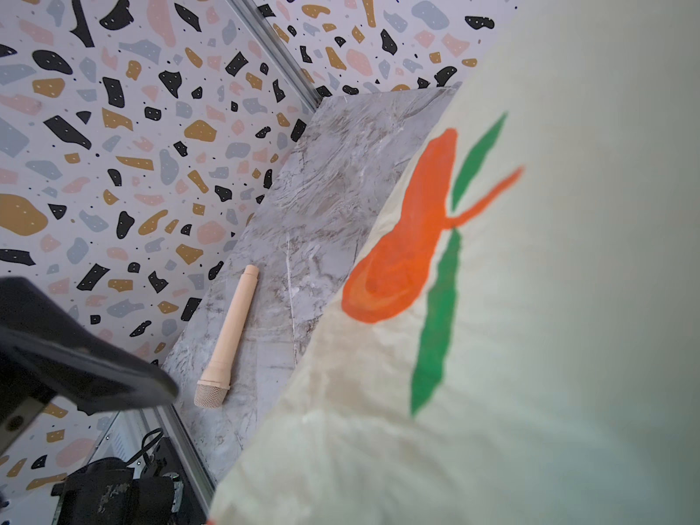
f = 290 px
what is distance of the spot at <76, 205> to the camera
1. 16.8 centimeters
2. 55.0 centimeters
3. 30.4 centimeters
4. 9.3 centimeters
2
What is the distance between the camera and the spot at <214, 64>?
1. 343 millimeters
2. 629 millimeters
2
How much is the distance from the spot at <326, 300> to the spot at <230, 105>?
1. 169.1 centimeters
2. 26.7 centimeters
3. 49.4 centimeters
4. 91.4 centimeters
3
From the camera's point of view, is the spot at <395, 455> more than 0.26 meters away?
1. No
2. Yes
1
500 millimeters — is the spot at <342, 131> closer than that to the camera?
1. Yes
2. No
2
